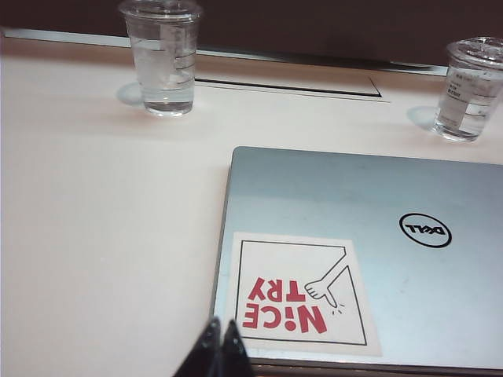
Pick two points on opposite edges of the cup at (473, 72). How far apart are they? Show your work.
Actual size ≈ 13.4 cm
Edges: (462, 139), (480, 36)
Apparent size = √((480 − 462)² + (139 − 36)²) = 105 px
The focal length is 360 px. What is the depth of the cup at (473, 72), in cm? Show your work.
Distance = focal length × actual size ÷ apparent size = 360 × 13.4 ÷ 105 = 45.9 cm
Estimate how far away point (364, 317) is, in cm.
22.0
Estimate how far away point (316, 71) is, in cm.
65.6
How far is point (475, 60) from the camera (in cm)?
41.0
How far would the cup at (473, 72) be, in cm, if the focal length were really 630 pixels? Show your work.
Distance = focal length × actual size ÷ apparent size = 630 × 13.4 ÷ 105 = 80.4 cm
